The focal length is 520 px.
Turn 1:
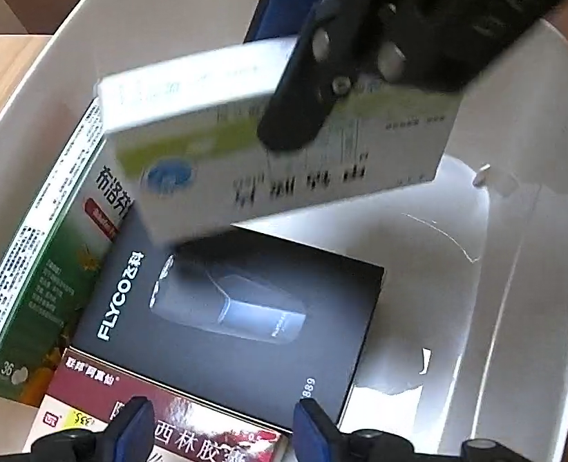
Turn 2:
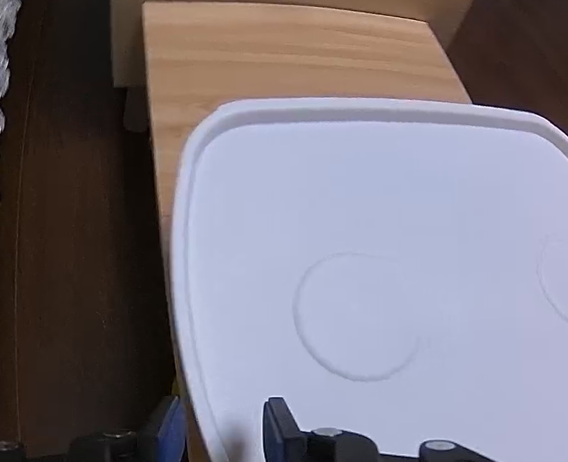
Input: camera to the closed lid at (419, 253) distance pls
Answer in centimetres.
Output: about 23.9 centimeters
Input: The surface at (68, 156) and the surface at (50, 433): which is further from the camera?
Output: the surface at (68, 156)
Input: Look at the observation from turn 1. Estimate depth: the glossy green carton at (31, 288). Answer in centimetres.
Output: about 18.3 centimeters
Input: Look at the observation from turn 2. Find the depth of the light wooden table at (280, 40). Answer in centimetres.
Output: about 46.4 centimeters
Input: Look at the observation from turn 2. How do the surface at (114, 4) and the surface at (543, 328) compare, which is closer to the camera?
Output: the surface at (543, 328)
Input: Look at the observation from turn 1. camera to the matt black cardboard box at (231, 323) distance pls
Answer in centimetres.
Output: about 20.6 centimeters
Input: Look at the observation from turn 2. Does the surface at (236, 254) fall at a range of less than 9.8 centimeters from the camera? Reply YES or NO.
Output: NO
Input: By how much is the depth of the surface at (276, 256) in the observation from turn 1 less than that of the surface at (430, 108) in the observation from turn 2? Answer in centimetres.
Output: 7.0 centimeters
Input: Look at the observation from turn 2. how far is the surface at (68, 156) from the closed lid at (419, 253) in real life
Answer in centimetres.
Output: about 49.1 centimeters
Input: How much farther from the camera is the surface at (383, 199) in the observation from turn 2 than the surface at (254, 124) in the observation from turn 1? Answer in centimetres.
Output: 12.7 centimeters
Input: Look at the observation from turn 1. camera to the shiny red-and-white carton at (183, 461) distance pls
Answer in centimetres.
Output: about 18.1 centimeters
